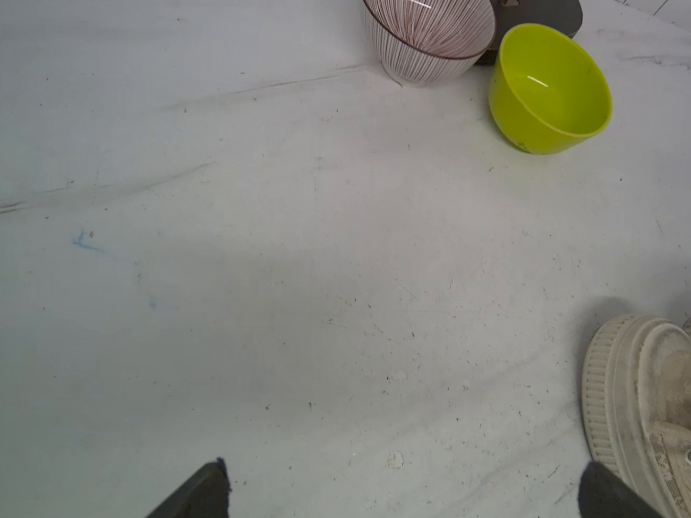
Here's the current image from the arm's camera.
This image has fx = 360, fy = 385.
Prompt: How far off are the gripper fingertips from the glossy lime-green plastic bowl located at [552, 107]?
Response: 14.3 inches

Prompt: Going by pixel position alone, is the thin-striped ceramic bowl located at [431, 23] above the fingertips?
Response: Yes

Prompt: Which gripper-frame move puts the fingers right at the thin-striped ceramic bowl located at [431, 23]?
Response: Right by 1.4 inches / up by 5.2 inches / forward by 12.4 inches

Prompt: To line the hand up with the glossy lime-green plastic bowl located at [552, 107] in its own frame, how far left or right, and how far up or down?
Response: Right by 6.2 inches / up by 2.6 inches

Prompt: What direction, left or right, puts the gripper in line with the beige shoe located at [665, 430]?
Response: Right

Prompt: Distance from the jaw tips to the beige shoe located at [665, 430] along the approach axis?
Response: 3.9 inches

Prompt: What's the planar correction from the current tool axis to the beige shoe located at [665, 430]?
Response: Right by 6.8 inches / down by 3.8 inches

